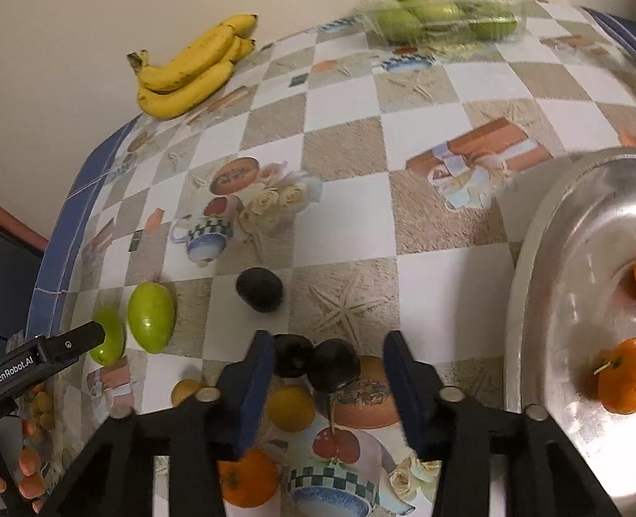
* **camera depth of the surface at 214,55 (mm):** 321
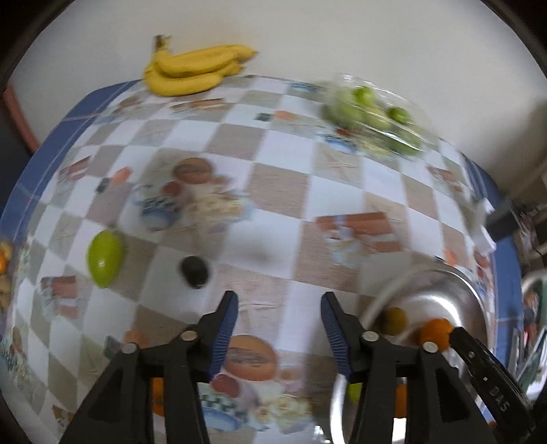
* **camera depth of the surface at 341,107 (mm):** 249
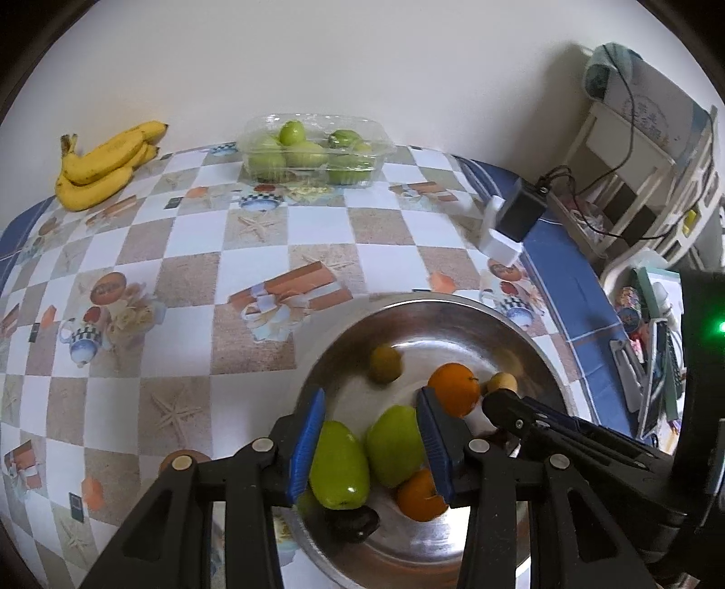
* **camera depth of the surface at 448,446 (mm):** 79
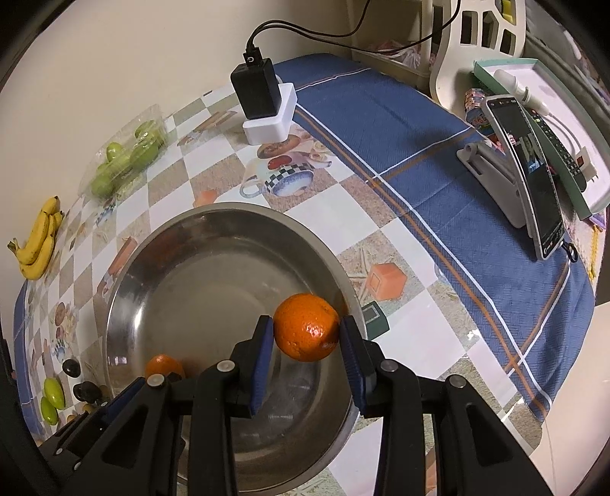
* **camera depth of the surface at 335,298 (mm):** 147
